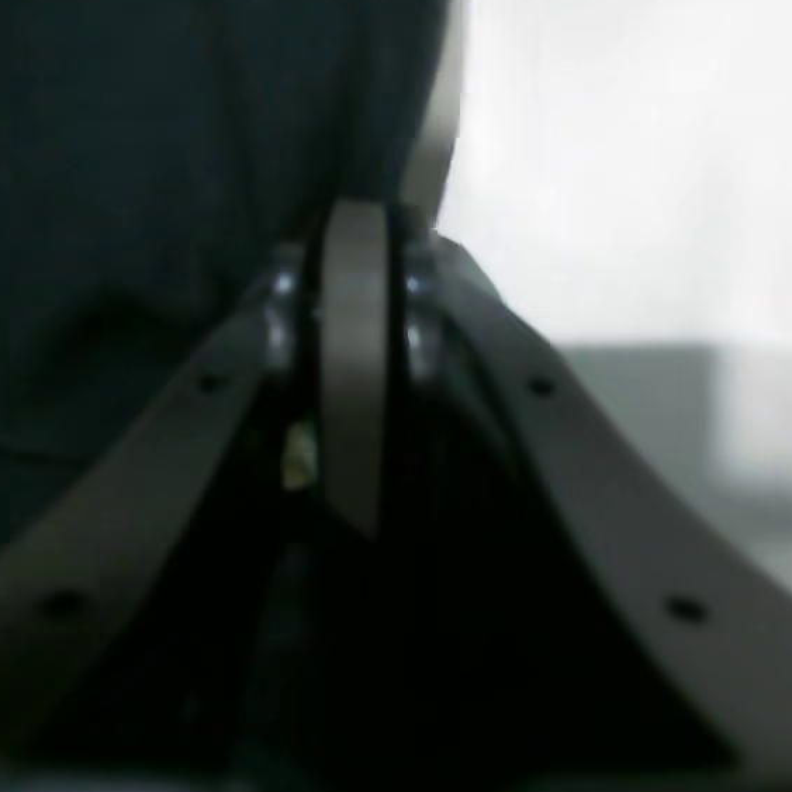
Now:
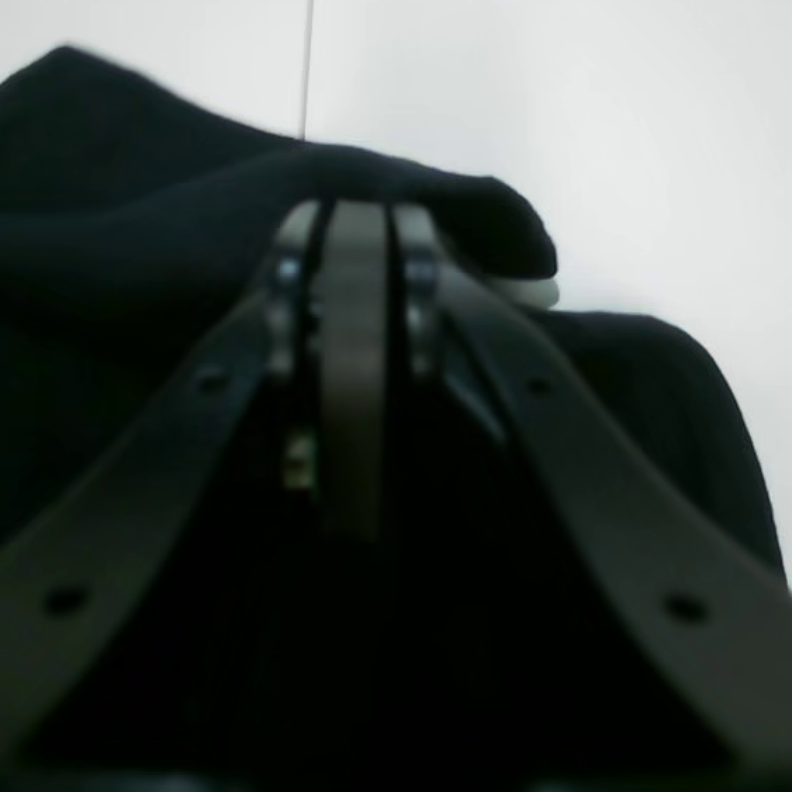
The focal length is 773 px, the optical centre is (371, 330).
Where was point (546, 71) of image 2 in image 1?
[553, 239]
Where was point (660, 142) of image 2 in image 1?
[732, 364]
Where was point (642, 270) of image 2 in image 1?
hidden
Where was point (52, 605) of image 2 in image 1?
on the gripper
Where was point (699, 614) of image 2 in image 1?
on the gripper
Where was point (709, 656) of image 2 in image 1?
on the gripper
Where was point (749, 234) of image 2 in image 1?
out of view
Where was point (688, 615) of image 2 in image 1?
on the gripper
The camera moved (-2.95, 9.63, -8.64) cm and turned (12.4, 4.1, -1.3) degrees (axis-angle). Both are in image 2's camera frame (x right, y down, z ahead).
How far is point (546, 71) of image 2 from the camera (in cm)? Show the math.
Same point in image 1: (553, 239)
Lens distortion: small
Corrected for the turn = (553, 239) rotated by (-12.4, -4.1, 1.3) degrees = (495, 411)
Parallax in y = 411 − 71 = 340 px
Pixels from centre = 411 − 330 = 81 px
Depth = (focal length × move down − pixels from centre × move ahead) ÷ parallax = (773 × 9.63 − 81 × (-8.64)) ÷ 340 = (7443.99 − (-699.84)) ÷ 340 = 8143.83 ÷ 340 = 24.0 cm
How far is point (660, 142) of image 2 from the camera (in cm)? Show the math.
Same point in image 1: (732, 364)
Lens distortion: small
Corrected for the turn = (732, 364) rotated by (-12.4, -4.1, 1.3) degrees = (675, 540)
Parallax in y = 540 − 142 = 398 px
Pixels from centre = 540 − 330 = 210 px
Depth = (focal length × move down − pixels from centre × move ahead) ÷ parallax = (773 × 9.63 − 210 × (-8.64)) ÷ 398 = (7443.99 − (-1814.4)) ÷ 398 = 9258.39 ÷ 398 = 23.3 cm
